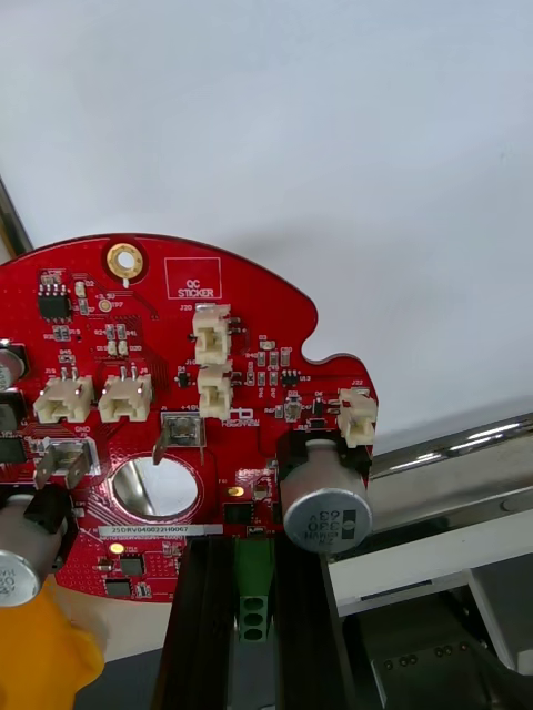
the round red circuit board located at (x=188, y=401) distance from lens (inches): 3.7
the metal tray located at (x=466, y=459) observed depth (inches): 7.3
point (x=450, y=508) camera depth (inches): 6.9
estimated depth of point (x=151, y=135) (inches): 5.3
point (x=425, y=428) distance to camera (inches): 7.5
